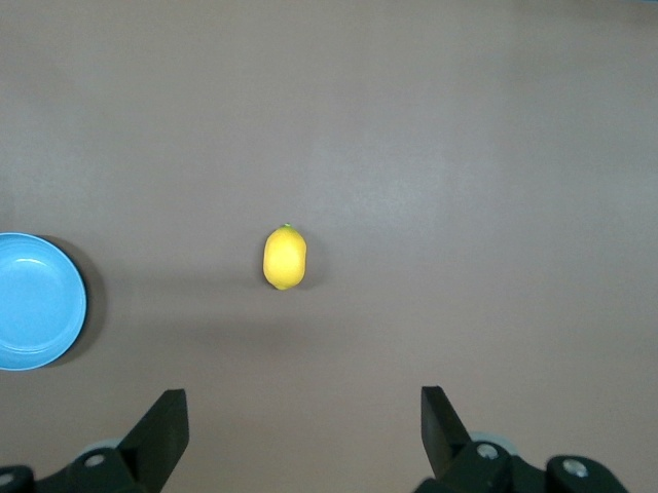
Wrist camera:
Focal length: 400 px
**Width of the yellow lemon greater than 3 in? Return a boolean.**
false

**longest dimension the yellow lemon
Give it in inches. Round it.**
It comes to about 4 in.

**Work out how far the blue plate is from the camera's viewpoint. Give it in inches. Round it.**
Around 22 in.

